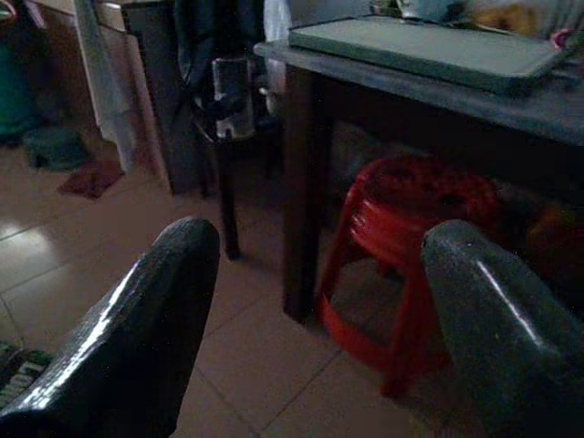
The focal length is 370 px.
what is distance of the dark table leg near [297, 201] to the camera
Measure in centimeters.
74.4 cm
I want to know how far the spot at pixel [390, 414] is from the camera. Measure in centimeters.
76.9 cm
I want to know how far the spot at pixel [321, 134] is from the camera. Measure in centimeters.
65.3 cm
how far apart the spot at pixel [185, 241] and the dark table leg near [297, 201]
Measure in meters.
0.665 m
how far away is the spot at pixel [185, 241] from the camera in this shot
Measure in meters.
0.081 m
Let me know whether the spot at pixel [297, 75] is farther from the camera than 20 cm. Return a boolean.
True
